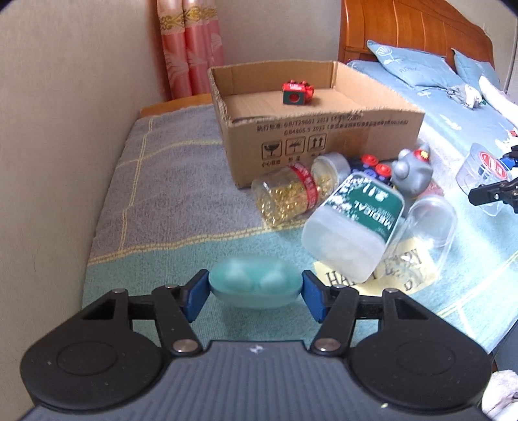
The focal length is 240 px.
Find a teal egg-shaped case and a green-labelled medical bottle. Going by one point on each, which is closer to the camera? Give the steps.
Teal egg-shaped case: at (255, 285), depth ≈ 12.7 cm
Green-labelled medical bottle: at (353, 226), depth ≈ 16.6 cm
Depths: 12.7 < 16.6
Closer to the camera: teal egg-shaped case
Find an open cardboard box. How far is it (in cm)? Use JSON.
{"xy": [323, 129], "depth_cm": 22.0}
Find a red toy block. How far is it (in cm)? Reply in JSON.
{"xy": [296, 92], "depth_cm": 34.3}
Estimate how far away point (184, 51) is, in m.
0.566
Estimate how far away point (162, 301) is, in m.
0.085
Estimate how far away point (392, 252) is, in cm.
19.6
